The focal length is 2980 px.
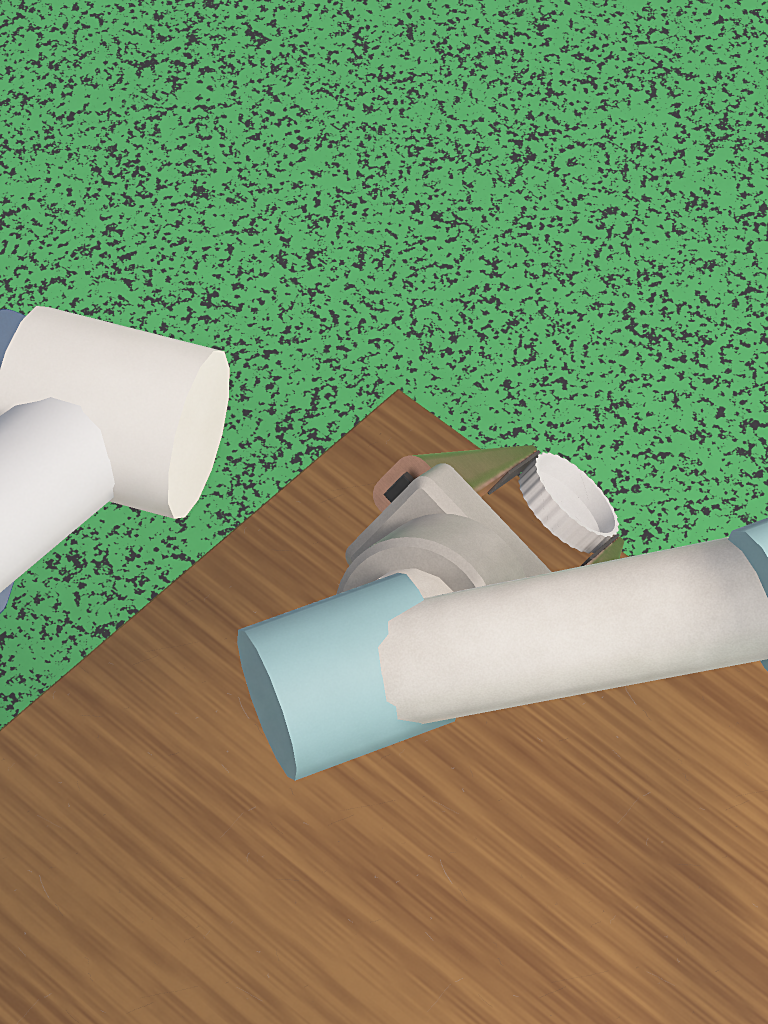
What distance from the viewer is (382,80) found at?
3188 millimetres

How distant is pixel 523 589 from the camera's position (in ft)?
3.53

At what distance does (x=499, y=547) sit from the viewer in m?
1.19

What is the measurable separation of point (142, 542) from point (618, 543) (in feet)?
5.06

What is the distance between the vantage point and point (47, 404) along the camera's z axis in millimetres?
1206

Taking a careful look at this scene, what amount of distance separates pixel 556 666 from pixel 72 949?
22.93 inches

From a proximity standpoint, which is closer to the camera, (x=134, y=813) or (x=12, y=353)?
(x=12, y=353)

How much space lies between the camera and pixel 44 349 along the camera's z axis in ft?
3.99

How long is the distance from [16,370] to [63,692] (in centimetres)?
48.1

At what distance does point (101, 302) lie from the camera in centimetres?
301.5

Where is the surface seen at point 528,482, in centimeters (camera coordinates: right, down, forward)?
(6.5, -1.3, 134.0)

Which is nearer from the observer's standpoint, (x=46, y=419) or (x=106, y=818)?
(x=46, y=419)

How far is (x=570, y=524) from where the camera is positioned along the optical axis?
1331mm

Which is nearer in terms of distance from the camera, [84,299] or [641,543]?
[641,543]

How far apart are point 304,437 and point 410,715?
1.83 m

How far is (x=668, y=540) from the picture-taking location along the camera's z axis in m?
2.83

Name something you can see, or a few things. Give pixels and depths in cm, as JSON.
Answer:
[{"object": "cap", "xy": [568, 503], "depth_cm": 136.3}]

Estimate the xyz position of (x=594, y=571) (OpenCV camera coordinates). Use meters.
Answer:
(0.076, 0.021, 1.071)
